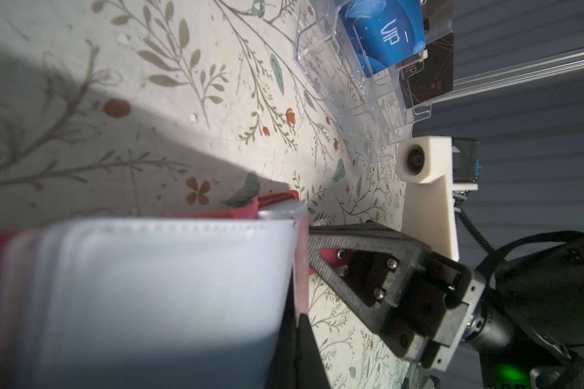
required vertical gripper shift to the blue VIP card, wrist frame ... up by 125 mm
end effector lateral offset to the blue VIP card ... right by 70 mm
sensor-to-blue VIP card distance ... 179 mm
